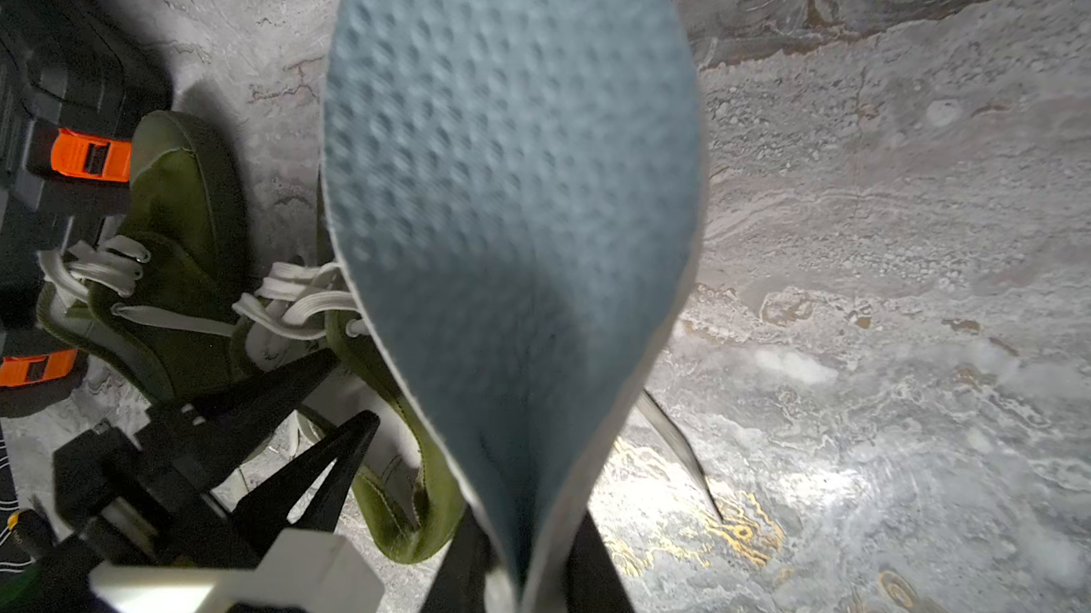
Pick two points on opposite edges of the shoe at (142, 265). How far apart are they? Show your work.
Real size ≈ 18.9 cm
Opposite edges: (139, 389), (147, 116)
Size in the image = √((147 - 139)² + (389 - 116)²) = 273 px
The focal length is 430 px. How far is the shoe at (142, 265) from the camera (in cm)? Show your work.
Distance from the camera = focal length × real size / size in the image = 430 × 18.9 / 273 = 29.8 cm
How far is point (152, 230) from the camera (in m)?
0.30
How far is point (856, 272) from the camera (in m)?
0.19
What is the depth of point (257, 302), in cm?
23.2
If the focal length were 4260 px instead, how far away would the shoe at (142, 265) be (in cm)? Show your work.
Distance from the camera = focal length × real size / size in the image = 4260 × 18.9 / 273 = 294.9 cm
